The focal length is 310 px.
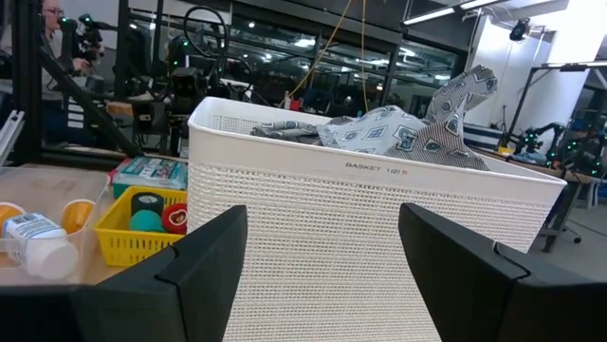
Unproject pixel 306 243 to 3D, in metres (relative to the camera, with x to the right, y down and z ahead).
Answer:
(0.005, 0.060, 0.253)

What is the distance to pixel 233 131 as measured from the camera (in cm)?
47.9

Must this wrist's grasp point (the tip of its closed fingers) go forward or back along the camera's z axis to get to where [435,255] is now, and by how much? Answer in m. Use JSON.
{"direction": "back", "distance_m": 0.024}

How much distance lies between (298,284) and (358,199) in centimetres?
9.2

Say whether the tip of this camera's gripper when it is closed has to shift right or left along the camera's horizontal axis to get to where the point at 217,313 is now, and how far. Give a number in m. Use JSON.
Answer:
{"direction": "left", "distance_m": 0.031}

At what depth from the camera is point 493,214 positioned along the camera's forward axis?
10.97 inches

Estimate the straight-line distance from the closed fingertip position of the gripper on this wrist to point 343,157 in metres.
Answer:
0.126

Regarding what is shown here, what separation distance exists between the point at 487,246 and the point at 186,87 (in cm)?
57.2

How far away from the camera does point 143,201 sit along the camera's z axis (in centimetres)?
45.6

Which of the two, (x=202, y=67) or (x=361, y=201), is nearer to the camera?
(x=361, y=201)

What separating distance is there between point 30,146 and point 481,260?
0.827 metres

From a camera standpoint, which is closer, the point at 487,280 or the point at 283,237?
the point at 487,280

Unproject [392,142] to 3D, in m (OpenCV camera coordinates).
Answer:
(0.079, -0.024, 0.269)

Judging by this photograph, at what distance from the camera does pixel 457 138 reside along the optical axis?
0.252 metres

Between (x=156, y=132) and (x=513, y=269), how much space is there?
582 mm

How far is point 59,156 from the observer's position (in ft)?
2.197

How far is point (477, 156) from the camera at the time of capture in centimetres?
27.9

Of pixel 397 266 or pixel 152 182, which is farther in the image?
pixel 152 182

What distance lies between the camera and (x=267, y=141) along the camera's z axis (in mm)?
215

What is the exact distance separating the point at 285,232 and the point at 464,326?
17.9cm

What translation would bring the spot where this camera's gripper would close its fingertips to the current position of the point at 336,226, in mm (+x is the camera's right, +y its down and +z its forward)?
(18, 27, 143)

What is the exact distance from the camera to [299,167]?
227 millimetres

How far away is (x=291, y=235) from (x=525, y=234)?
23.1 centimetres

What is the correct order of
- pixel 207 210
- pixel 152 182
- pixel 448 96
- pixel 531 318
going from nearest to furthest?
pixel 531 318 < pixel 207 210 < pixel 448 96 < pixel 152 182

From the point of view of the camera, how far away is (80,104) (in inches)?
24.94

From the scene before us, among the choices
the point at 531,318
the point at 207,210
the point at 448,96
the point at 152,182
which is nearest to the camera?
the point at 531,318

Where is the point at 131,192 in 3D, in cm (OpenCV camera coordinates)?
(-26.0, 3.3, 47.2)
